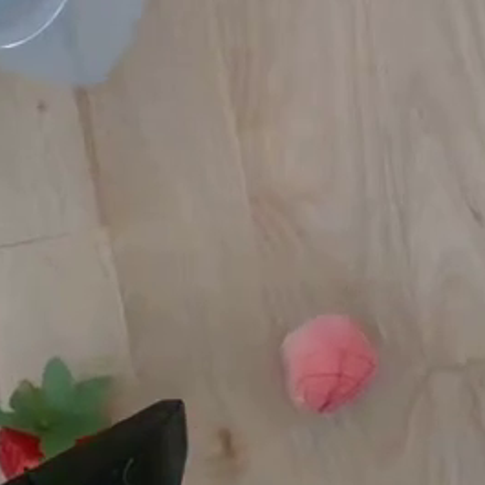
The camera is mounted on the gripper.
**Starting at the strawberry located at (39, 425) in the picture, which direction, left or right, leads horizontally to the pink ball?**
Right.

**If you walked around to the far side and faced the camera, would the strawberry located at (39, 425) be on your left or right relative to the pink ball?**
Right.

